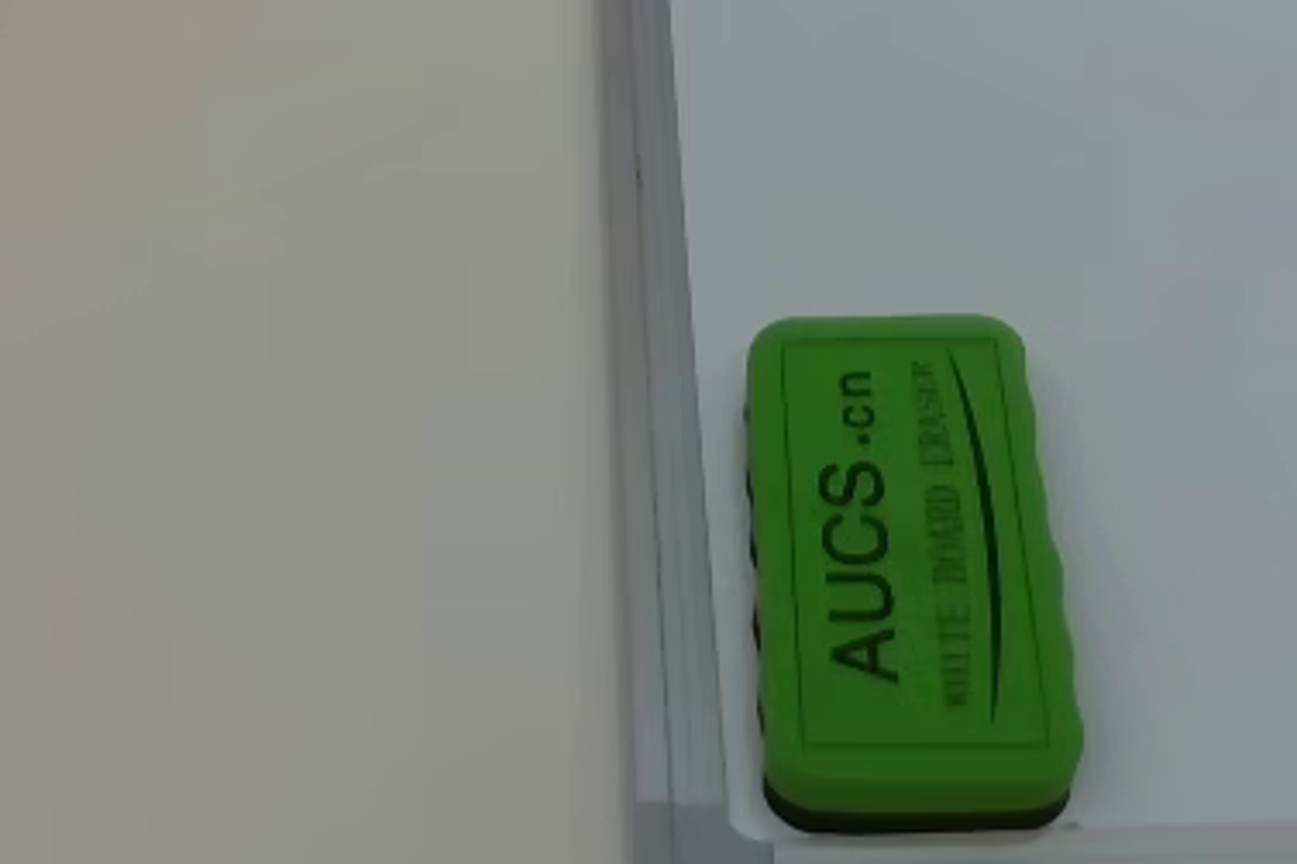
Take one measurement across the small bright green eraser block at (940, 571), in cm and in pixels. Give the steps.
Actual size ≈ 5.7 cm
Edges: (758, 580), (1057, 566)
Apparent size = sqrt((1057 - 758)^2 + (580 - 566)^2) = 299 px
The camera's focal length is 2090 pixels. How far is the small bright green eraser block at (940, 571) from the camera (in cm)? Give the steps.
Distance = focal length * actual size / apparent size = 2090 * 5.7 / 299 = 39.8 cm
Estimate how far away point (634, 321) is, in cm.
46.4
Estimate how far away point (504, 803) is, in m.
0.397
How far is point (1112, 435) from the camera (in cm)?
44.6
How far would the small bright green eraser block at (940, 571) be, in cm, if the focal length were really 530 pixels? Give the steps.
Distance = focal length * actual size / apparent size = 530 * 5.7 / 299 = 10.1 cm
